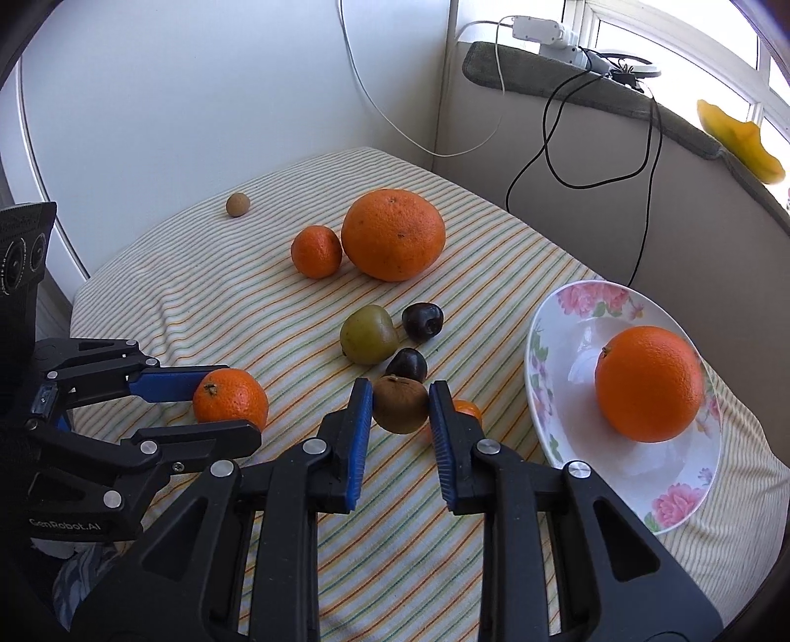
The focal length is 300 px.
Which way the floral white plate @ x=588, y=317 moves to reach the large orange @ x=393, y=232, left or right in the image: left.
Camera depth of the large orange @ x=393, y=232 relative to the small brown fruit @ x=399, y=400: farther.
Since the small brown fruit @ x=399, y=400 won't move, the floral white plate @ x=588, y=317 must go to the left in the image to meet it.
